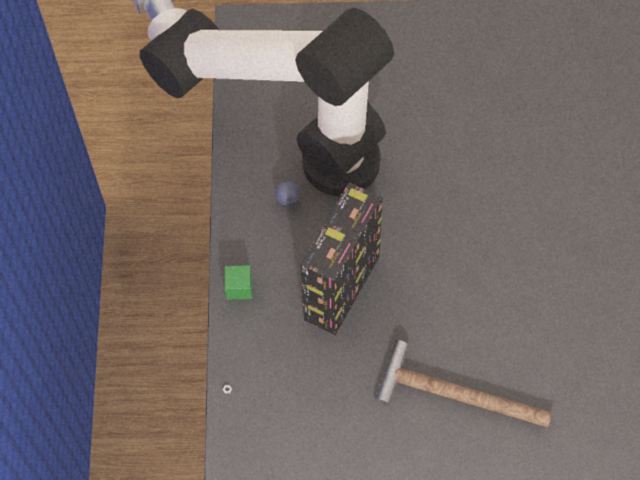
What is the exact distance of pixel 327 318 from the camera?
224.2 cm

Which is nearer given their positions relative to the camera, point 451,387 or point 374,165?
point 451,387

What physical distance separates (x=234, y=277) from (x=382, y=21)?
0.622 meters

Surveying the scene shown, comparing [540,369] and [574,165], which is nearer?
[540,369]

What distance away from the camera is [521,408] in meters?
2.199

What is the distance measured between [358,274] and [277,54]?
389 mm

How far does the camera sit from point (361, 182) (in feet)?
7.826

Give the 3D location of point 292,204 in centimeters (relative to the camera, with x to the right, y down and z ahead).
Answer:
(-4.9, -6.3, 238.9)

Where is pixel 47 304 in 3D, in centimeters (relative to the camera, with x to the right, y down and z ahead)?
(-53.4, 12.6, 263.8)

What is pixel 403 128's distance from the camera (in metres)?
2.473

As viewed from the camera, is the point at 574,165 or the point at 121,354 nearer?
the point at 574,165

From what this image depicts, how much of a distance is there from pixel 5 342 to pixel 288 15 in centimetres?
82.7

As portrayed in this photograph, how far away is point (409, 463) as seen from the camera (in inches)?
86.09

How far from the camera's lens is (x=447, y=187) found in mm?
2416

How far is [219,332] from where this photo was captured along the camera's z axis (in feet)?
7.533

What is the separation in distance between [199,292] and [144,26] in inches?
31.65

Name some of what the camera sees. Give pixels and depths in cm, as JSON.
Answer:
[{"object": "block", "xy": [238, 282], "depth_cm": 229.0}, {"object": "box", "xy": [341, 258], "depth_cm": 211.1}]

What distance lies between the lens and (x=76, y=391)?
9.569 feet
